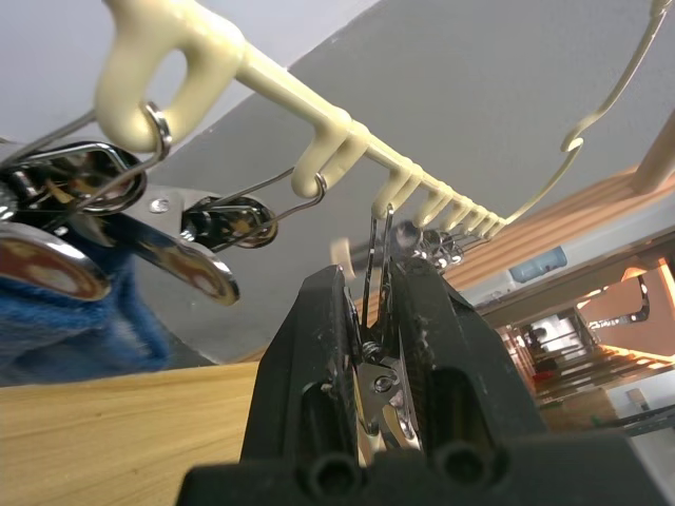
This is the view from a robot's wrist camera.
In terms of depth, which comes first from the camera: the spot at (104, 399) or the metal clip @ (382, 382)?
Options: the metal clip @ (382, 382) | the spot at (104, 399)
the metal clip @ (382, 382)
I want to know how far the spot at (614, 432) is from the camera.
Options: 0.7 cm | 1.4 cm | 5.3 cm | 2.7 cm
5.3 cm
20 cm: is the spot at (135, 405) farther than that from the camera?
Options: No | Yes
Yes
